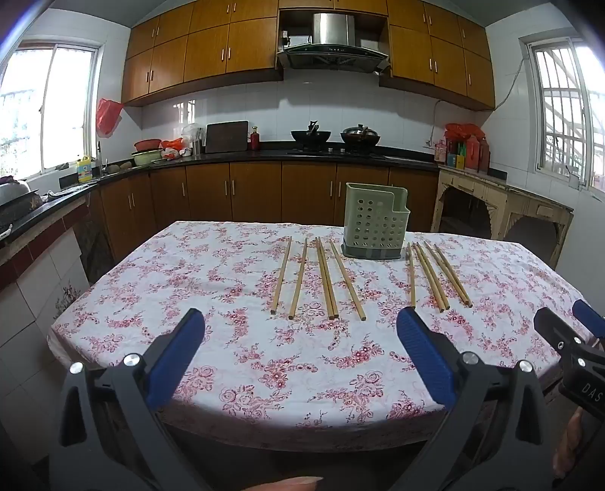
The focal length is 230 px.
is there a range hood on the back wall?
Yes, there's a metal range hood between the upper cabinets.
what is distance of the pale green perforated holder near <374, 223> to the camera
Close to 0.44 m.
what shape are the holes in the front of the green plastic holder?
They look like small elongated slots.
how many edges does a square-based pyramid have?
Eight
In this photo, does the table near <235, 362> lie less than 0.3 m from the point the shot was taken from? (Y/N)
Y.
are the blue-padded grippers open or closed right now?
Open
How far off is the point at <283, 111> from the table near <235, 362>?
It's about 2.16 m.
